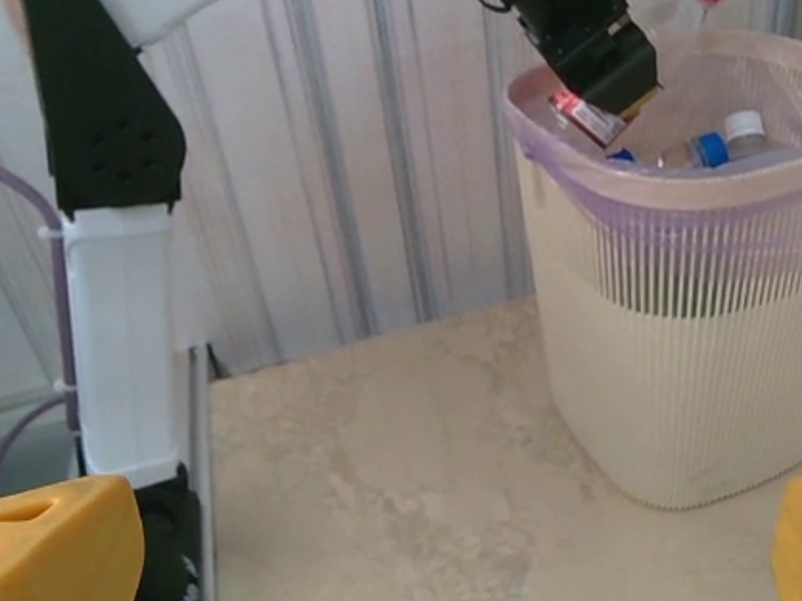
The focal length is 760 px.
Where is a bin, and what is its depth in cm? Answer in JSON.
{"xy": [724, 340], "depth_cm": 49.3}
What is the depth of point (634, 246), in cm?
46.1
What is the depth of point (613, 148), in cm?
65.9
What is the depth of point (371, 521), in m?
0.617
